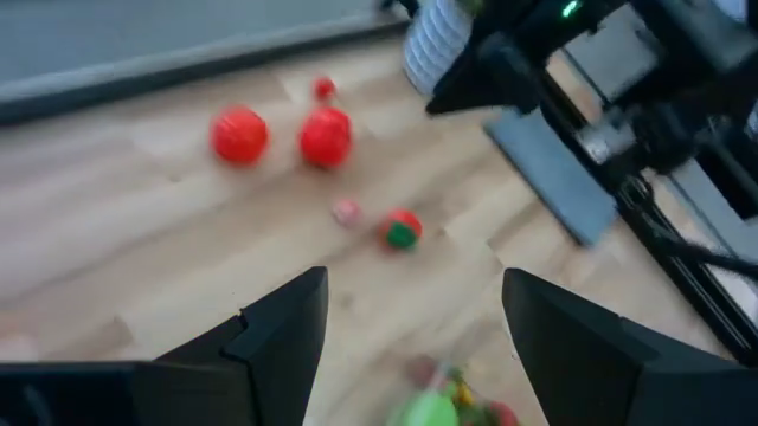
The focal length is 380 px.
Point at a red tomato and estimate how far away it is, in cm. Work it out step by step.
Location: (238, 128)
Opposite edges: (239, 107), (239, 165)
Span in the image = 165 - 107 = 58 px
True span ≈ 5.5 cm
Distance = focal length × true span / span in the image = 380 × 5.5 / 58 = 36.0 cm
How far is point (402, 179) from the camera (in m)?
0.468
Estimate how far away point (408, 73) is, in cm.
54.4
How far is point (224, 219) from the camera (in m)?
0.360
